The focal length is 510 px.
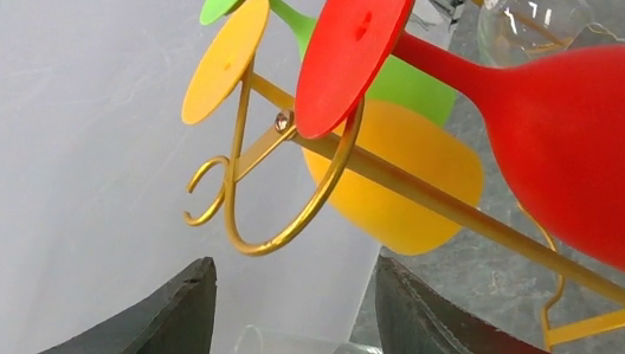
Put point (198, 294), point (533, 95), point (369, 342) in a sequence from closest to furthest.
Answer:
point (198, 294) → point (533, 95) → point (369, 342)

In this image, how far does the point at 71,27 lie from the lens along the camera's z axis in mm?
573

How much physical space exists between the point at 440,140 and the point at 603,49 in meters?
0.13

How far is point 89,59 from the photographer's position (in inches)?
22.91

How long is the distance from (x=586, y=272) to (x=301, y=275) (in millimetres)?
466

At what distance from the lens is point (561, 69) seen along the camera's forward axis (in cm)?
17.1

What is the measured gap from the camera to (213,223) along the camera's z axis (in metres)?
0.65

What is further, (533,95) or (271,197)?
(271,197)

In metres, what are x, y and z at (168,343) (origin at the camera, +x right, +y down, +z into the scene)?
(-0.026, 0.031, 0.091)

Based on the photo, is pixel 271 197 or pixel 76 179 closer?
pixel 76 179

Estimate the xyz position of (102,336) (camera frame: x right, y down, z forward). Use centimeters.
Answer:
(-3.7, 2.8, 8.6)

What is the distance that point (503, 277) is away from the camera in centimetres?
49.3

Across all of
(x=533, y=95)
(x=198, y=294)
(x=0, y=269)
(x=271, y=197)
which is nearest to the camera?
(x=198, y=294)

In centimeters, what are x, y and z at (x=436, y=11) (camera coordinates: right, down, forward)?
(18.4, -24.6, 78.3)

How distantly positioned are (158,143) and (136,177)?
0.05 meters

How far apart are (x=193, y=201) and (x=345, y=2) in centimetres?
50.3

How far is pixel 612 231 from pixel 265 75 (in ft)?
1.80

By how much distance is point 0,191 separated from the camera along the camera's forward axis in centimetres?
54.7

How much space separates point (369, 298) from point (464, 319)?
1.924ft

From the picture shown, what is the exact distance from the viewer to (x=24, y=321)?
560 mm

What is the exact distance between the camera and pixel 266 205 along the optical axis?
2.240 feet

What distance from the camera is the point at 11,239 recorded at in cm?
55.2

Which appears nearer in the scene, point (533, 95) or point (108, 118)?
point (533, 95)
